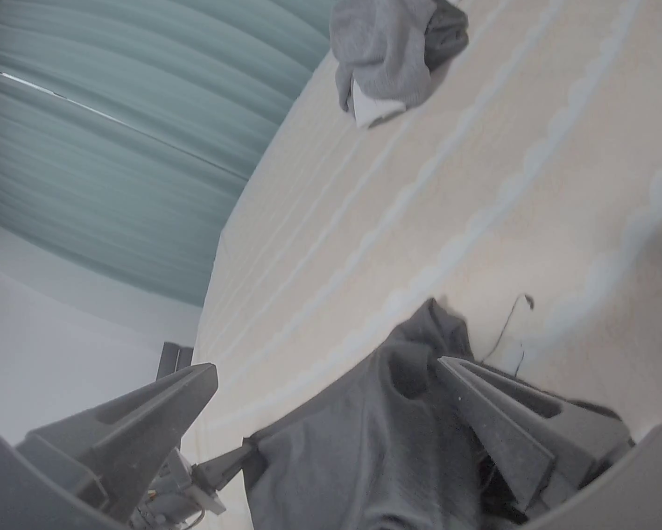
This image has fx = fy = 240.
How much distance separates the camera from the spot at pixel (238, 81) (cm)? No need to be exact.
It's 105 cm away.
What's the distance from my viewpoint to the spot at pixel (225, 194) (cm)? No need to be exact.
Looks like 153 cm.
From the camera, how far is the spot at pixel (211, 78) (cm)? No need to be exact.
Estimated at 100 cm.
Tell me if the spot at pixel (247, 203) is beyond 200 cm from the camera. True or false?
False.
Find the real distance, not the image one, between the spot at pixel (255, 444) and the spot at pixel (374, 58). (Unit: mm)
~463 mm
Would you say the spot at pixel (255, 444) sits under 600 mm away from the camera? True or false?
True.
